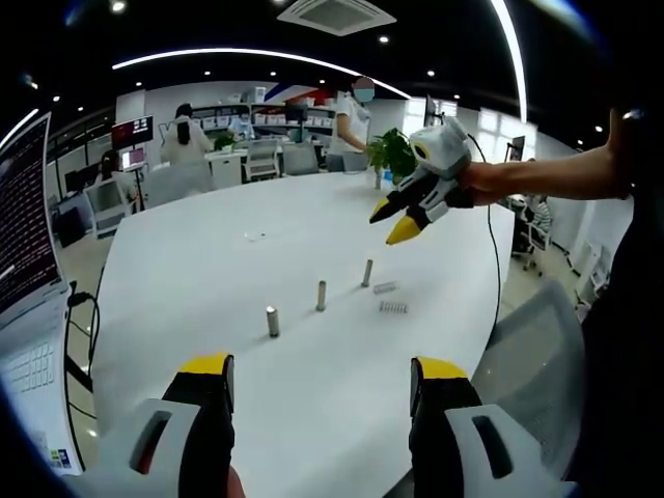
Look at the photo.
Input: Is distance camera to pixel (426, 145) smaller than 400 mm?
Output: Yes
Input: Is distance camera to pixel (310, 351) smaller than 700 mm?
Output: Yes
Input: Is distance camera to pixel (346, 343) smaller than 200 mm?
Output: No
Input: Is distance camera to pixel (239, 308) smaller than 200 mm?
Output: No
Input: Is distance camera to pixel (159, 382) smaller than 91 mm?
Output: No
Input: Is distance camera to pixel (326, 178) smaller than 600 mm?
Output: No
